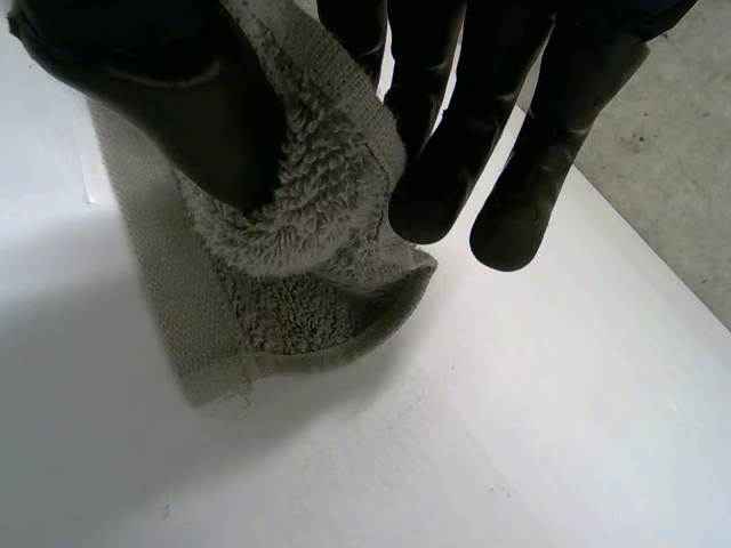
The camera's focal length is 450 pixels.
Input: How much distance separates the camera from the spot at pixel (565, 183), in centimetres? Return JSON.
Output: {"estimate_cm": 54.5}
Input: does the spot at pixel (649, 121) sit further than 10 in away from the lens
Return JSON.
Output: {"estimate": true}
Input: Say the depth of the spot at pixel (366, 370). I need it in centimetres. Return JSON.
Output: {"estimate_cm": 15.6}
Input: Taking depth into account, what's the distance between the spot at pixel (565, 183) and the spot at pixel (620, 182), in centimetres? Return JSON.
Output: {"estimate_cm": 10.3}
